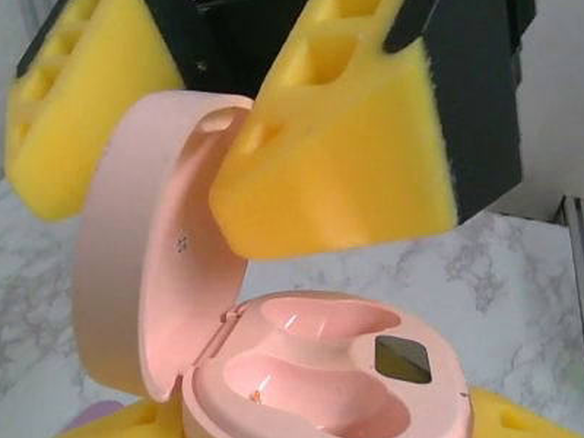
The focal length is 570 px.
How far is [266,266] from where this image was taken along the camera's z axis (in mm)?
618

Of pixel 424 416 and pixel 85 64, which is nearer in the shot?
pixel 424 416

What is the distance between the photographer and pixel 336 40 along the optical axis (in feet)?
0.297

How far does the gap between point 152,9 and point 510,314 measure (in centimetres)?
51.2

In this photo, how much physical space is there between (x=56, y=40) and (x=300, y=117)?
8.9 centimetres

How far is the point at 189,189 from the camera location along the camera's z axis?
0.302 ft

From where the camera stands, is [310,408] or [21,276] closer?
[310,408]

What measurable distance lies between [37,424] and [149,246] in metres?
0.470

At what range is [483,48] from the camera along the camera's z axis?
0.094m

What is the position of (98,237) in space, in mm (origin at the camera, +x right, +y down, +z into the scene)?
(-21, 2, 62)

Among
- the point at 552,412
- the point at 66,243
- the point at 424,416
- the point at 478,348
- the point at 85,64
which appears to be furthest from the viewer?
the point at 66,243

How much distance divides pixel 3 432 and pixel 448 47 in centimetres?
48.7

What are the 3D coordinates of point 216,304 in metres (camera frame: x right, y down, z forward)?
(-0.013, 0.015, 0.099)

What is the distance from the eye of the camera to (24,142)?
0.128 meters

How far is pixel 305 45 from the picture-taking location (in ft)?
0.307

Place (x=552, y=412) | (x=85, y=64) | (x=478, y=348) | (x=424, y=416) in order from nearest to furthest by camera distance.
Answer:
(x=424, y=416) → (x=85, y=64) → (x=552, y=412) → (x=478, y=348)

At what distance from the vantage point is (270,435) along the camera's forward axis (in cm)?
6.1

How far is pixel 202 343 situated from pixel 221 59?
0.107m

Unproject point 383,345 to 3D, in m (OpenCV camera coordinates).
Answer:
(0.014, 0.020, 0.087)

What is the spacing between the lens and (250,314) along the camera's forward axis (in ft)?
0.308

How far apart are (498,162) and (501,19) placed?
0.083 ft

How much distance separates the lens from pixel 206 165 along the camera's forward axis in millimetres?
95

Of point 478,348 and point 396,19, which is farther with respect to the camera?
point 478,348
